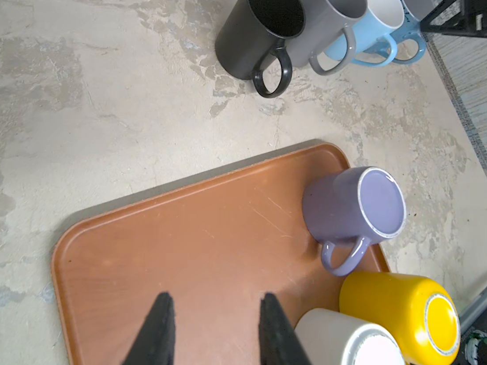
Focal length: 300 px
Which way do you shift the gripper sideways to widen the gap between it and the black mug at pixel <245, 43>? Left
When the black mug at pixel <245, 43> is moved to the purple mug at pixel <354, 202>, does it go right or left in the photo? Right
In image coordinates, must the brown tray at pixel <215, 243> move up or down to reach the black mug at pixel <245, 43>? Up
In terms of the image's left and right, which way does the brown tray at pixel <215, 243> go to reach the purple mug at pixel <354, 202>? Right
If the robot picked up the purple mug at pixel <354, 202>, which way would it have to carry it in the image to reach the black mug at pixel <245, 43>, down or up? Up
